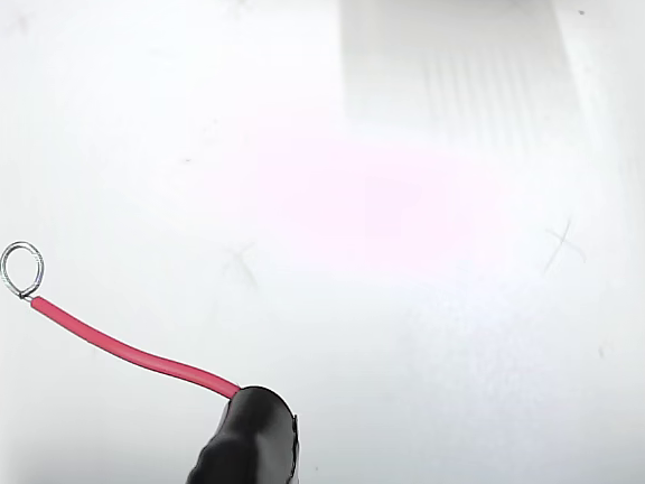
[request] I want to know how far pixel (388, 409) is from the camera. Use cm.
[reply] 23.4 centimetres
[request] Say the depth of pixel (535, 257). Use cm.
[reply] 25.2 centimetres
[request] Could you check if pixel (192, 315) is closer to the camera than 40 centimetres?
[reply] yes
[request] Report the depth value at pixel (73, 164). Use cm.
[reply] 27.3 centimetres
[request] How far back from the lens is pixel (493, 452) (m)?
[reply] 0.227 metres
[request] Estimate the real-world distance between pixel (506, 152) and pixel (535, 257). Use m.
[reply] 0.041 metres
